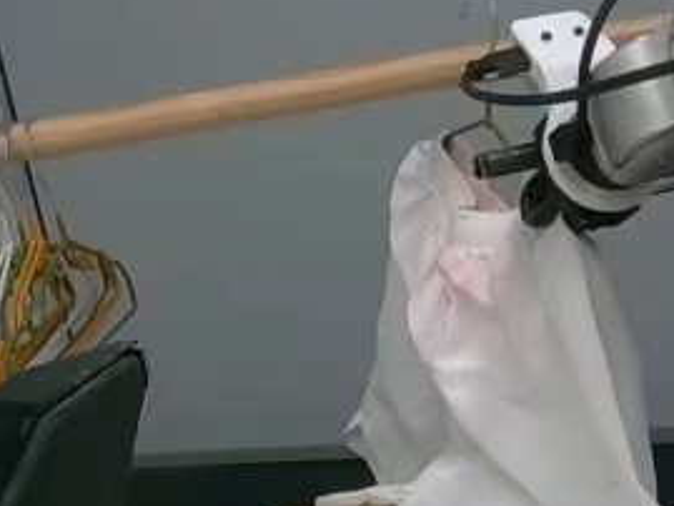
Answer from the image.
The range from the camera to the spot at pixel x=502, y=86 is 0.574 m.
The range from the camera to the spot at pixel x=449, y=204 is 0.635 m.
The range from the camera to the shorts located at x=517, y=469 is 0.600 m.
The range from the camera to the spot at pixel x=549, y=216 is 0.548 m.
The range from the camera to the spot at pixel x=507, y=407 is 0.607 m.
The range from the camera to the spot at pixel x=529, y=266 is 0.583 m.
